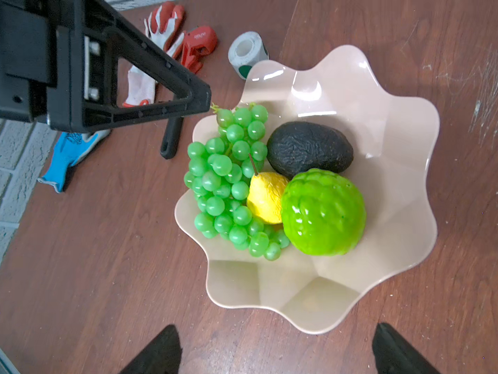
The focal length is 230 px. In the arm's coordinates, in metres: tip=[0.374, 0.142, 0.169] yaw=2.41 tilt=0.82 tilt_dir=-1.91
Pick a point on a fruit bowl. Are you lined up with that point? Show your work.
Fruit bowl: pixel (311, 289)
Where the gripper would land if lowered straight down: (324, 304)
Error right in the image ≈ -0.014 m
Error up in the image ≈ 0.010 m
Image right, in the arm's axes = (cos(yaw), sin(yaw)) = (cos(2.41), sin(2.41)) = (-0.744, 0.668)
Image up, in the arm's axes = (-sin(yaw), cos(yaw)) = (-0.668, -0.744)
Move = error right × image right + error up × image up = -0.014 × (-0.744, 0.668) + 0.010 × (-0.668, -0.744) = (0.004, -0.017) m
Goal = tip + move = (0.374, 0.142) + (0.004, -0.017) = (0.378, 0.125) m
Distance to move = √(0.004² + (-0.017)²) = 0.017 m
Lined up (within 0.02 m)? 0.017 < 0.02, so yes
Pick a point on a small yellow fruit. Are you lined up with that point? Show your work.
Small yellow fruit: pixel (267, 183)
Where the gripper would land if lowered straight down: (324, 304)
Error right in the image ≈ -0.049 m
Error up in the image ≈ 0.102 m
Image right, in the arm's axes = (cos(yaw), sin(yaw)) = (cos(2.41), sin(2.41)) = (-0.744, 0.668)
Image up, in the arm's axes = (-sin(yaw), cos(yaw)) = (-0.668, -0.744)
Move = error right × image right + error up × image up = -0.049 × (-0.744, 0.668) + 0.102 × (-0.668, -0.744) = (-0.032, -0.109) m
Goal = tip + move = (0.374, 0.142) + (-0.032, -0.109) = (0.342, 0.033) m
Distance to move = √((-0.032)² + (-0.109)²) = 0.114 m
Lined up (within 0.02 m)? 0.114 ≥ 0.02, so no
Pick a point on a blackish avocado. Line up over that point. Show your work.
Blackish avocado: pixel (304, 145)
Where the gripper would land if lowered straight down: (324, 304)
Error right in the image ≈ -0.011 m
Error up in the image ≈ 0.133 m
Image right, in the arm's axes = (cos(yaw), sin(yaw)) = (cos(2.41), sin(2.41)) = (-0.744, 0.668)
Image up, in the arm's axes = (-sin(yaw), cos(yaw)) = (-0.668, -0.744)
Move = error right × image right + error up × image up = -0.011 × (-0.744, 0.668) + 0.133 × (-0.668, -0.744) = (-0.081, -0.106) m
Goal = tip + move = (0.374, 0.142) + (-0.081, -0.106) = (0.293, 0.036) m
Distance to move = √((-0.081)² + (-0.106)²) = 0.133 m
Lined up before the move (within 0.02 m)? 0.133 ≥ 0.02, so no
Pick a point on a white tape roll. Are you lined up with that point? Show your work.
White tape roll: pixel (246, 53)
Where the gripper would land if lowered straight down: (324, 304)
Error right in the image ≈ -0.098 m
Error up in the image ≈ 0.306 m
Image right, in the arm's axes = (cos(yaw), sin(yaw)) = (cos(2.41), sin(2.41)) = (-0.744, 0.668)
Image up, in the arm's axes = (-sin(yaw), cos(yaw)) = (-0.668, -0.744)
Move = error right × image right + error up × image up = -0.098 × (-0.744, 0.668) + 0.306 × (-0.668, -0.744) = (-0.131, -0.293) m
Goal = tip + move = (0.374, 0.142) + (-0.131, -0.293) = (0.243, -0.151) m
Distance to move = √((-0.131)² + (-0.293)²) = 0.321 m
Lined up (within 0.02 m)? 0.321 ≥ 0.02, so no
